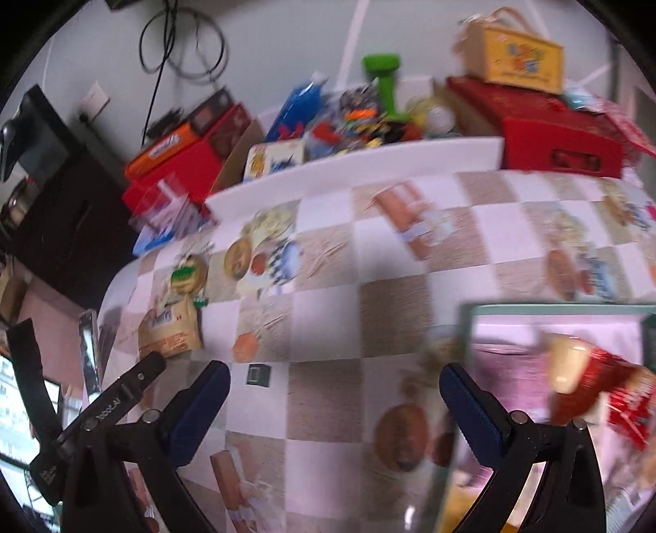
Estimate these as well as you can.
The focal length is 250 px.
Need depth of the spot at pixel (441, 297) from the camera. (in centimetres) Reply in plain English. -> Looks like 20 centimeters.
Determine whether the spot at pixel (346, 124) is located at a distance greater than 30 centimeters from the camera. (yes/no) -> Yes.
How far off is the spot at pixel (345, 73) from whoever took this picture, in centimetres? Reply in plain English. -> Close to 39 centimeters.
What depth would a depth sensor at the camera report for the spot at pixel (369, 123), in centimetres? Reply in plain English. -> The depth is 38 centimeters.
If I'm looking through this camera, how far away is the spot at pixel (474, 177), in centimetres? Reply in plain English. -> Maybe 23 centimeters.
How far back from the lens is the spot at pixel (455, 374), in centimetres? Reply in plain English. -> It's roughly 9 centimeters from the lens.
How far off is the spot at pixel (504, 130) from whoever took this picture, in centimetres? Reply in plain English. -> Close to 24 centimeters.
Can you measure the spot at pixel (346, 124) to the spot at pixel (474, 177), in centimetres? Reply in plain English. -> Looks like 27 centimeters.
